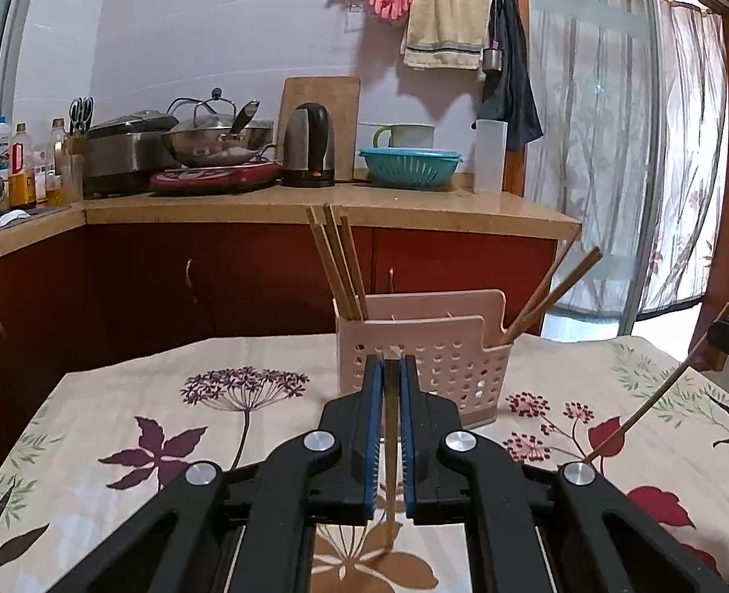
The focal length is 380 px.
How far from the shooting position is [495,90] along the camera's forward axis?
976 mm

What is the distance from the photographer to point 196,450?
0.34 m

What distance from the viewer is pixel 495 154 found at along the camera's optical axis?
91.8 centimetres

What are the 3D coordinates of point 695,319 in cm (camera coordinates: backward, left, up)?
(-149.3, -181.4, -16.3)

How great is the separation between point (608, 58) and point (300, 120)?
1328mm

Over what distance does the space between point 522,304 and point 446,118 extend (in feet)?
2.30

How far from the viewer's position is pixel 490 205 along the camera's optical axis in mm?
777

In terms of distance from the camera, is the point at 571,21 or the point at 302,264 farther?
the point at 571,21

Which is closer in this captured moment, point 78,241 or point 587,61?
point 78,241

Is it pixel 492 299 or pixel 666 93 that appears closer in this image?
pixel 492 299

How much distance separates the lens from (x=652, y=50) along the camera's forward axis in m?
1.03

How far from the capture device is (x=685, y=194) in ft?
4.13

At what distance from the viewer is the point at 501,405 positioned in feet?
1.43

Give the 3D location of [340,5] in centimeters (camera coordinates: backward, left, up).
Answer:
(-98.4, 9.8, 95.6)

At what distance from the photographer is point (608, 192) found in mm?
1308

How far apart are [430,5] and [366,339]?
1.09 metres

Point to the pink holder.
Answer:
(423, 362)

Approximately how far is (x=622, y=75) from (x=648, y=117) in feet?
0.71
